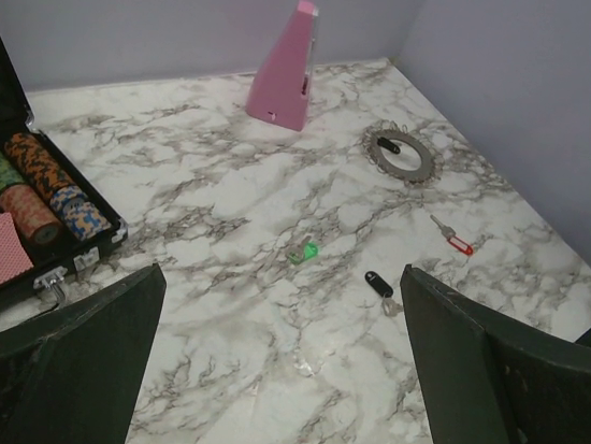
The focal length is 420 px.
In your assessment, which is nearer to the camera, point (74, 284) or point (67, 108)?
point (74, 284)

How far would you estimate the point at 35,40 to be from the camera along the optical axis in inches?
23.62

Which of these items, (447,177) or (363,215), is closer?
(363,215)

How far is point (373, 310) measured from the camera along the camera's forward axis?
1.893 feet

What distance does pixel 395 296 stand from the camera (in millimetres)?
600

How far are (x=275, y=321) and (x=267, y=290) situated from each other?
4.4 cm

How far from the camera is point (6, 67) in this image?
524 millimetres

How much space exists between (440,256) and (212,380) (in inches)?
15.90

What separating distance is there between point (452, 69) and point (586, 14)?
27.4 cm

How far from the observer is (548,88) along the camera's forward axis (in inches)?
31.06

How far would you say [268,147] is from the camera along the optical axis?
717mm

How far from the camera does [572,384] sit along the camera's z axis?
0.057m

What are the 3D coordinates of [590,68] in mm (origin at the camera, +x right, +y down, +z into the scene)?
(516, -269, 724)

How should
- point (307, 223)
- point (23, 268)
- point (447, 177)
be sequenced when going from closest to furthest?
point (23, 268), point (307, 223), point (447, 177)

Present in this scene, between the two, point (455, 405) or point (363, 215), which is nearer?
point (455, 405)

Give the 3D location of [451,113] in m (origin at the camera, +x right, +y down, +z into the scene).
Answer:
(0.365, -0.253, 0.976)

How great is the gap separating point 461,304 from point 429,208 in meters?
0.661

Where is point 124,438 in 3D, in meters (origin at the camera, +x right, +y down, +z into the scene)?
(-0.048, 0.061, 0.118)

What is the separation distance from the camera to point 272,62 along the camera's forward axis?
686 mm

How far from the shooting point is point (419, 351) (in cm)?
13.0

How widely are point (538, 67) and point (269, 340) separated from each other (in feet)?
2.366

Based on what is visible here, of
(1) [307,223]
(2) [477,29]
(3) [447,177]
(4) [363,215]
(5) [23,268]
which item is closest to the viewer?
(5) [23,268]

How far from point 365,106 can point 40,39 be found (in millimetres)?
580
